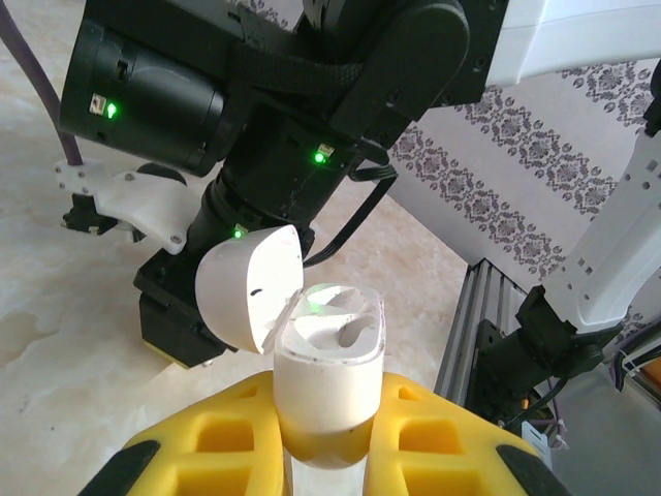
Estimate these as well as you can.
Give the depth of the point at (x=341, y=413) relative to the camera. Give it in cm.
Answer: 6.9 cm
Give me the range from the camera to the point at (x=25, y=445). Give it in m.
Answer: 0.213 m
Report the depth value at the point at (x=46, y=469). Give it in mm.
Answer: 211 mm
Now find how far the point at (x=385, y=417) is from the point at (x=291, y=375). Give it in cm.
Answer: 1.8 cm
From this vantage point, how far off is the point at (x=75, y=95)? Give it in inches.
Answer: 5.5 in
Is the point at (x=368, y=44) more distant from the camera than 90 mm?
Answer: Yes
